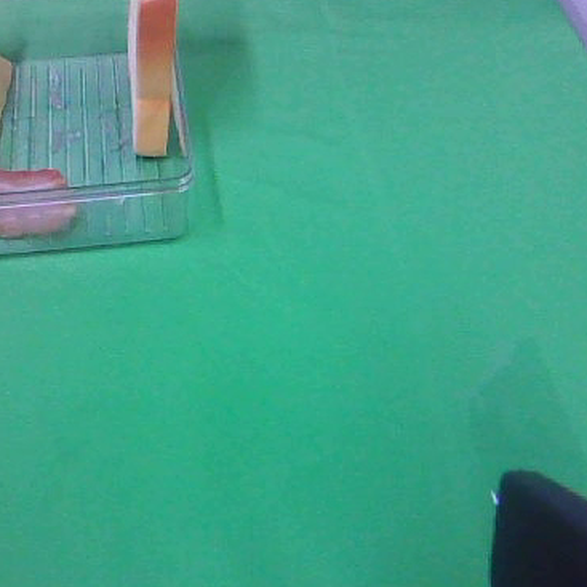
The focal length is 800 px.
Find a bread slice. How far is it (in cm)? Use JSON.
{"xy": [151, 72], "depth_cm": 43.3}
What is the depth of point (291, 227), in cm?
44.6
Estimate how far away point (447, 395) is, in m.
0.38
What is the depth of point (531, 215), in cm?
44.5
